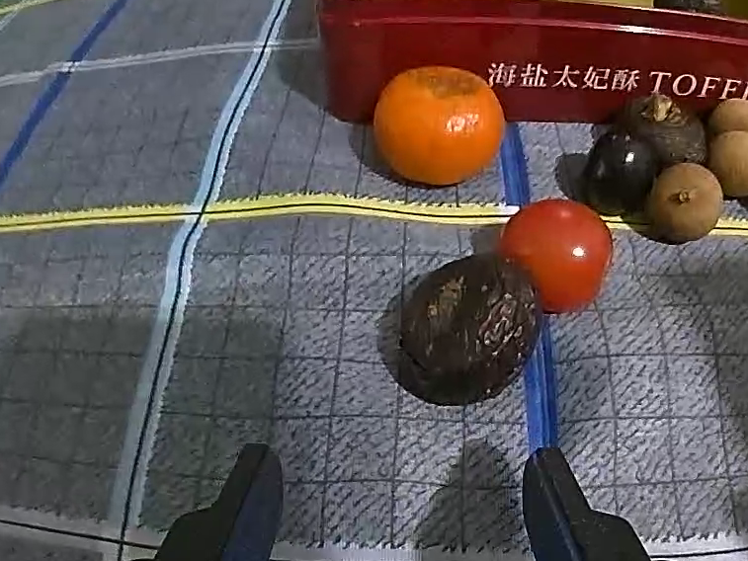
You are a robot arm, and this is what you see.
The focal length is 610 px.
<question>With columns numbered from the right edge, is the column shift that would bring the red tomato located at (557, 237) to the centre negative or positive?</question>
<answer>positive</answer>
<question>Pushing a blind up over this picture from the bottom, which disappears first: the red tomato located at (557, 237) or the dark fruit located at (470, 322)?</question>
<answer>the dark fruit</answer>
